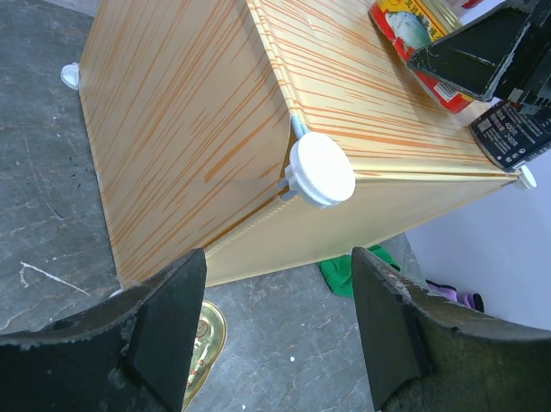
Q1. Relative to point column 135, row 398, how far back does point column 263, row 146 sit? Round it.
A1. About 12 cm

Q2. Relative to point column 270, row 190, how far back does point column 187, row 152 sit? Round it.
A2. About 6 cm

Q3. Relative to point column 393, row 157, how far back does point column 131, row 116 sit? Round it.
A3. About 10 cm

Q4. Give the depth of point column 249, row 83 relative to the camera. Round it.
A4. About 20 cm

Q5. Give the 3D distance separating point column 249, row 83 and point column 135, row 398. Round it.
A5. About 16 cm

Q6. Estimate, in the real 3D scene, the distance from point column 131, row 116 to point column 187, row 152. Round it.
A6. About 11 cm

